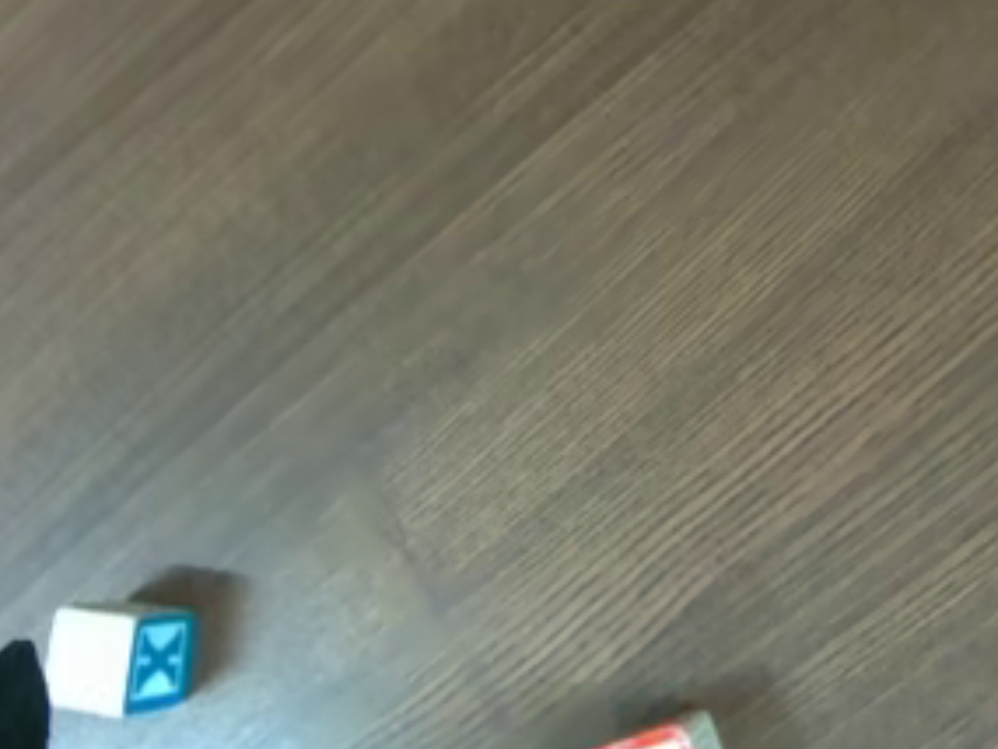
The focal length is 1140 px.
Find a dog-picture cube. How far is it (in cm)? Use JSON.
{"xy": [120, 649], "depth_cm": 34.2}
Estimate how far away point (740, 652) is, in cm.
31.5
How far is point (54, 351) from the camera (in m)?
0.408
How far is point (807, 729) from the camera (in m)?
0.306
